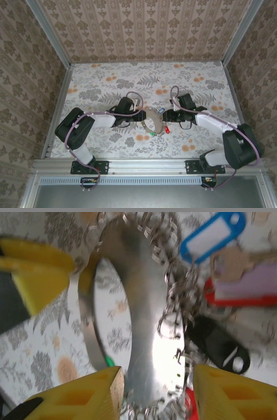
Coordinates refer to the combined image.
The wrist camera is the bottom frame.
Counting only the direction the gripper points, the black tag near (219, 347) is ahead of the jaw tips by 0.029 m.
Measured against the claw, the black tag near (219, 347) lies right.
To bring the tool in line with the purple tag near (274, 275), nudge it right.
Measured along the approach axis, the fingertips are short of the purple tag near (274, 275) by 0.042 m.
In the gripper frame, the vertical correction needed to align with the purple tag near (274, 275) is 0.036 m up.
